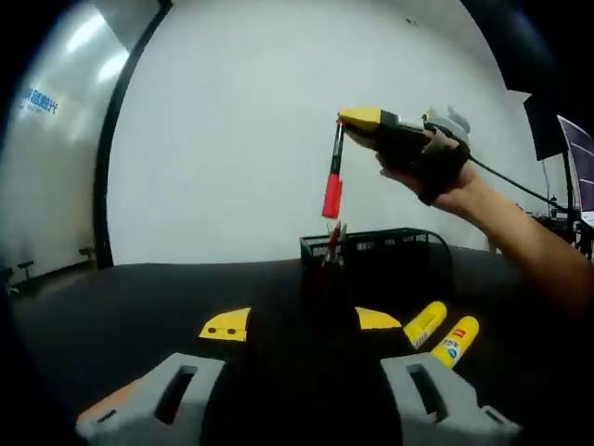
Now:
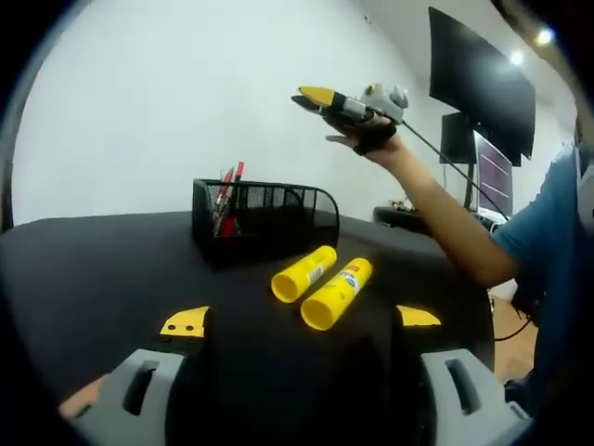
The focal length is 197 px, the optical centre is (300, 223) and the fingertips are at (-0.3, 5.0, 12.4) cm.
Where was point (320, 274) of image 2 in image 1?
[426, 338]
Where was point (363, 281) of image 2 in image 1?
[465, 348]
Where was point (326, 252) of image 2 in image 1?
[435, 309]
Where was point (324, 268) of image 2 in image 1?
[431, 330]
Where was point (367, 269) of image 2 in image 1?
[473, 333]
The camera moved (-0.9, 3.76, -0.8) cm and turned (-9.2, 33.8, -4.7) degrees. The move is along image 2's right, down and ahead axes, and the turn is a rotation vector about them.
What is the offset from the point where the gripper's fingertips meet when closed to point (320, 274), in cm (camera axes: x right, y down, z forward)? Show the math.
In image 1: (426, 338)
Lens distortion: too large to triangulate
Estimated depth ≈ 20.8 cm
Right of the camera ≈ 2.1 cm
Down from the camera ≈ 5.6 cm
From the fingertips = (right, down, depth) - fingertips = (2.1, 5.6, 20.8) - (-0.3, 5.0, 12.4) = (2.4, 0.6, 8.4) cm
If I closed now, would that point be between the fingertips? no
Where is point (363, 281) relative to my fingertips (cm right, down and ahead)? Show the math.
In image 1: (465, 348)
Lens distortion: too large to triangulate
Estimated depth ≈ 19.1 cm
Right of the camera ≈ 6.5 cm
Down from the camera ≈ 6.0 cm
From the fingertips = (right, down, depth) - fingertips = (6.5, 6.0, 19.1) - (-0.3, 5.0, 12.4) = (6.8, 1.0, 6.7) cm
If I closed now, would that point be between the fingertips? no
